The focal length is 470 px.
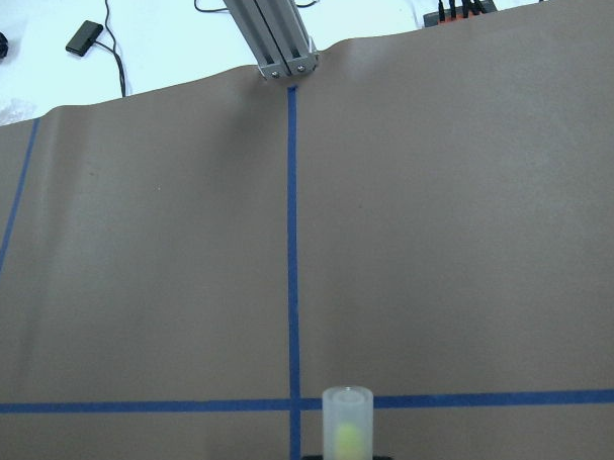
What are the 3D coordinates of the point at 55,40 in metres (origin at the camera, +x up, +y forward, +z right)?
(0.379, 0.933, -0.504)

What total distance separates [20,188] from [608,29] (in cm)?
73.6

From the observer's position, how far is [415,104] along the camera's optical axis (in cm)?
50.2

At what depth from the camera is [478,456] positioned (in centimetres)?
36.4

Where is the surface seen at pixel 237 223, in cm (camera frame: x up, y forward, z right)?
(0.7, 51.4, -7.7)

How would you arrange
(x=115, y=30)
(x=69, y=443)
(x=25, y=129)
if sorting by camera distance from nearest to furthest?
(x=69, y=443) → (x=25, y=129) → (x=115, y=30)

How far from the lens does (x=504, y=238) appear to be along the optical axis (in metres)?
0.422

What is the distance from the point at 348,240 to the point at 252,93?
237 mm

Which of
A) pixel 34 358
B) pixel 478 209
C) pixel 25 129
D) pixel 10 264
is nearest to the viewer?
pixel 478 209

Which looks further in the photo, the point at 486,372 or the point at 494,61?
the point at 494,61

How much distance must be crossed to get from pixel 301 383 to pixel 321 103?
309 mm

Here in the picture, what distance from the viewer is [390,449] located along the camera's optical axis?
0.384m

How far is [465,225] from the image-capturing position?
437 millimetres

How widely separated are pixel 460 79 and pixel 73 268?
0.495 m

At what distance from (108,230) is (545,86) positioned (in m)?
0.510

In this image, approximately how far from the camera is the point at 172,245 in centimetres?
53.0

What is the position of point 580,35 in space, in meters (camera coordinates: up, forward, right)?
(0.198, 0.474, 0.279)

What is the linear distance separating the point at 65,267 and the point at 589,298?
0.557m

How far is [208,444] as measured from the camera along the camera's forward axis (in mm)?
431

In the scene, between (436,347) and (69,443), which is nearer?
(436,347)

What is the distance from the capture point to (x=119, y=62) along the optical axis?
0.848 meters

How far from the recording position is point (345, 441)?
0.476 ft
